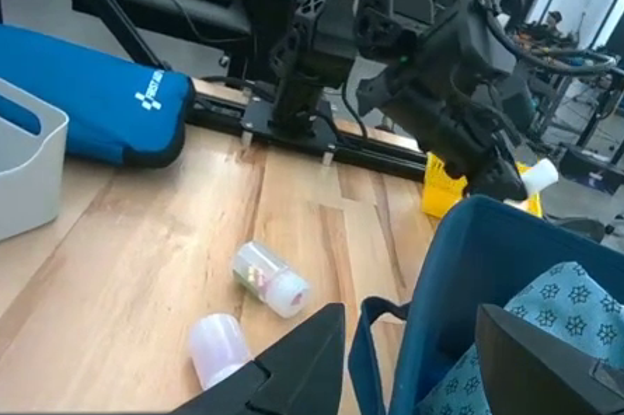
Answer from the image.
Input: Measuring the white vial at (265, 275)'s sideways offset from the gripper along the camera's right-to-left axis, is it negative or positive?
Output: positive
Input: Would the teal patterned cloth at (563, 303) get closer to the centre if the camera's view shifted left?
Output: no
Input: From the camera's view, does the white vial add to the count of things on the gripper's right side?
Output: no
Input: To drag the teal patterned cloth at (563, 303) toward the centre of the photo, which way should it be pulled, right or left?
Output: left
